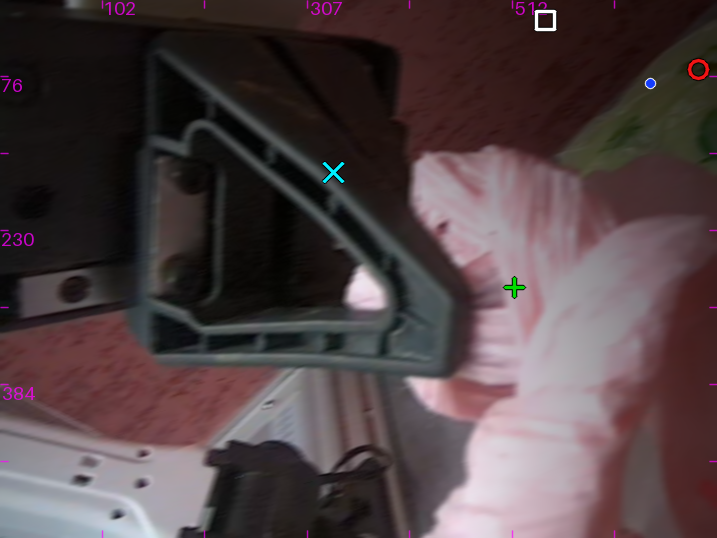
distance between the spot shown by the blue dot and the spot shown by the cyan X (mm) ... 474
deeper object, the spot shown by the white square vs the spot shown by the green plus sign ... spot shown by the white square
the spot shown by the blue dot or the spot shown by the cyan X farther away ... spot shown by the blue dot
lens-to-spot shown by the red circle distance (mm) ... 479
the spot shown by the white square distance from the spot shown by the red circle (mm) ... 203
